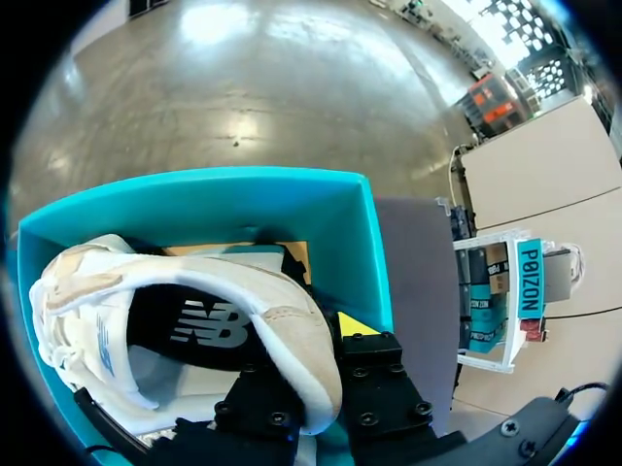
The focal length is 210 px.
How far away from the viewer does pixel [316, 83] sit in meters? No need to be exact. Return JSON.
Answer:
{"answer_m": 1.4}
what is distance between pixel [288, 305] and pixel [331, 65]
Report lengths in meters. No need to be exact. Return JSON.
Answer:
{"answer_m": 2.2}
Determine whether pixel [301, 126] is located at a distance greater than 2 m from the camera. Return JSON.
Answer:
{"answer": false}
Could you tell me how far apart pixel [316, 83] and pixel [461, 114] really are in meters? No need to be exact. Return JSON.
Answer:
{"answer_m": 2.8}
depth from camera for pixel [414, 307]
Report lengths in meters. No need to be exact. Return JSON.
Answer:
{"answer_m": 0.3}
